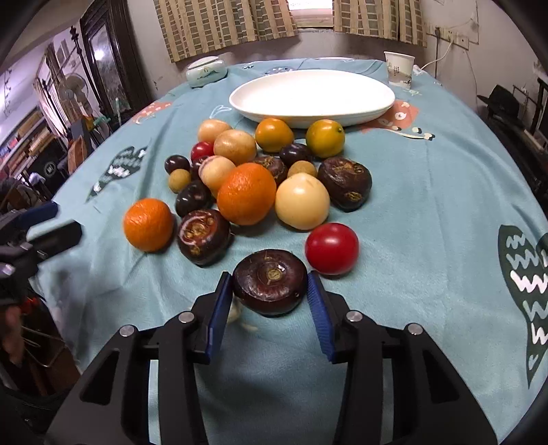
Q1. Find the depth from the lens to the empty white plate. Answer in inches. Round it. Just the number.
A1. 12

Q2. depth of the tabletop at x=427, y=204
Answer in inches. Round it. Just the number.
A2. 6

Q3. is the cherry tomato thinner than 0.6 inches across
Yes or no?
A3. No.

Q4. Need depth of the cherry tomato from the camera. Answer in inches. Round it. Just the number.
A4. 4

